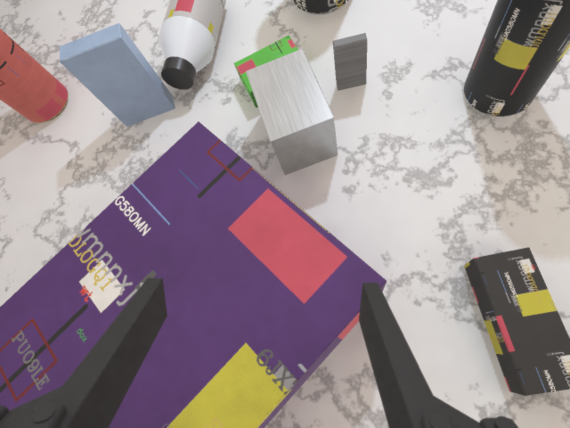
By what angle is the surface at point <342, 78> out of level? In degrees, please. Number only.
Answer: 90
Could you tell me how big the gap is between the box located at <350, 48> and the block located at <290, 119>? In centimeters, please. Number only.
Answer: 2.3
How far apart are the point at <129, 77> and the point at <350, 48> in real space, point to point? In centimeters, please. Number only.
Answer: 19.1
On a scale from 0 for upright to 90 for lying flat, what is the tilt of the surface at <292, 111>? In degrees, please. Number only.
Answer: 90
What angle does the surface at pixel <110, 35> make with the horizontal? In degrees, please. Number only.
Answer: 1
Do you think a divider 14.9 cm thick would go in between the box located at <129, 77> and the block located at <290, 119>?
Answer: no
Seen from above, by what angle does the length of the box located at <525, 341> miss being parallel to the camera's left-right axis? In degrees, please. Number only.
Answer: 81
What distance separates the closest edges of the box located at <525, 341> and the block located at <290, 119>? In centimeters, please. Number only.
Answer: 13.1
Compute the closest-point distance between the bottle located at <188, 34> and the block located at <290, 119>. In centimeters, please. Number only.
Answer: 6.8
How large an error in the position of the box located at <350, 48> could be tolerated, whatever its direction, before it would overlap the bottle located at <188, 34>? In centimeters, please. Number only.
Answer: 12.5
